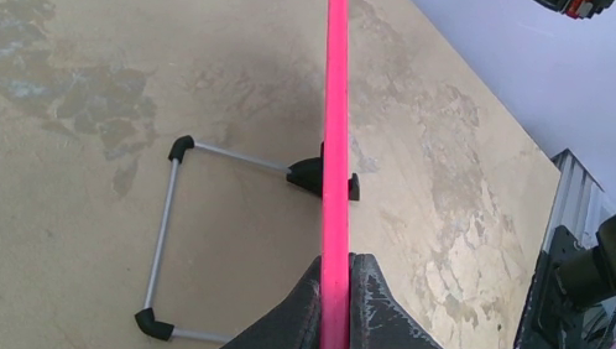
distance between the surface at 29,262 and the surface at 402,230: 32.6 centimetres
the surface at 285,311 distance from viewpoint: 10.0 centimetres
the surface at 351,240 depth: 48.7 centimetres
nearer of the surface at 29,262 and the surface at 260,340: The surface at 260,340
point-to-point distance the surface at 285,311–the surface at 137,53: 40.0 centimetres
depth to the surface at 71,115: 39.7 centimetres
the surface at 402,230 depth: 53.2 centimetres
